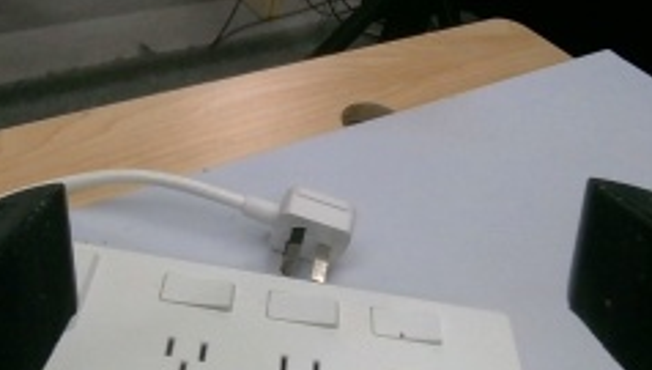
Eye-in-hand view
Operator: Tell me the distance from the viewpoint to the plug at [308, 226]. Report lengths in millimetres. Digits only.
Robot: 279
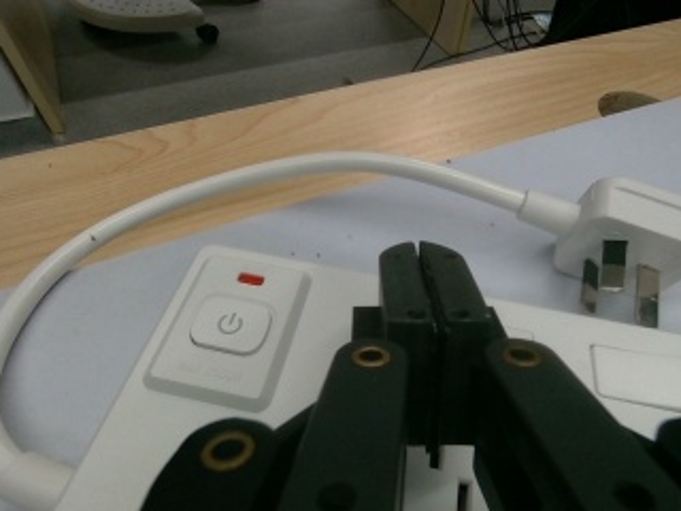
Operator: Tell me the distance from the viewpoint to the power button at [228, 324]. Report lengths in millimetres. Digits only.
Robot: 112
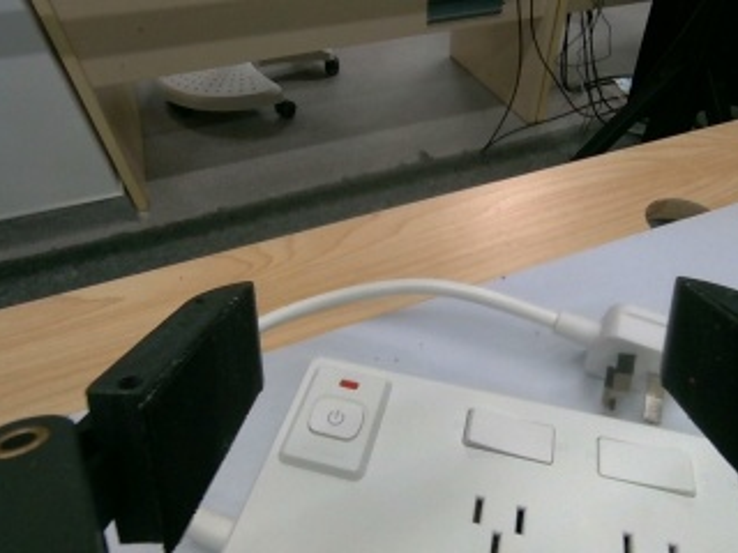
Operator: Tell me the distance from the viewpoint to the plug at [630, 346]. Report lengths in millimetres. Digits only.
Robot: 181
